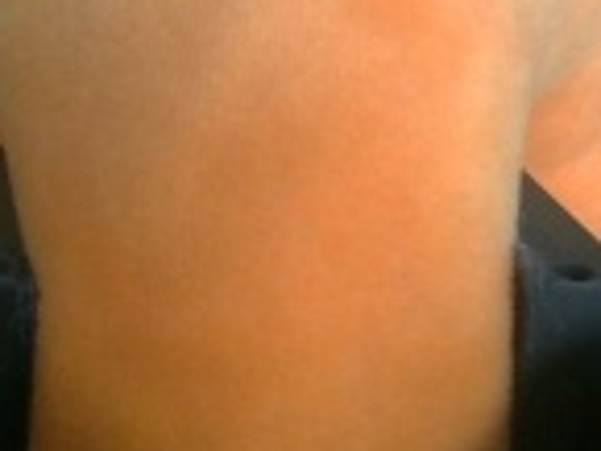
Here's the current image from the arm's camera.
Input: Need depth of the surface at [478, 113] from the camera. [cm]
Output: Roughly 8.0 centimetres
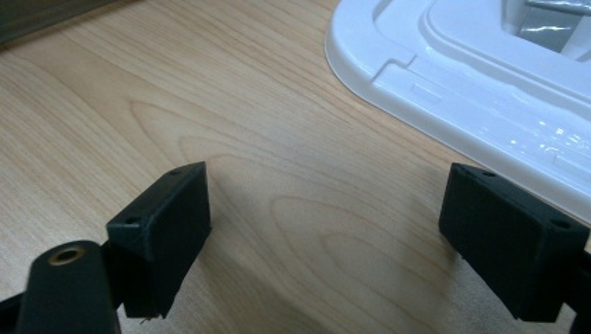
Input: Need depth of the surface at [43, 199] from the camera. [cm]
Output: Roughly 10.7 centimetres
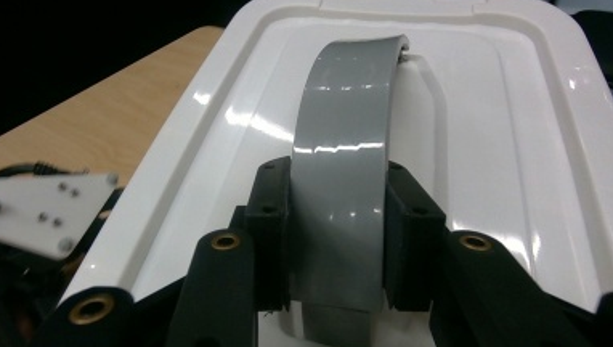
Input: Need depth of the surface at [58, 119] from the camera. [cm]
Output: Roughly 50.5 centimetres
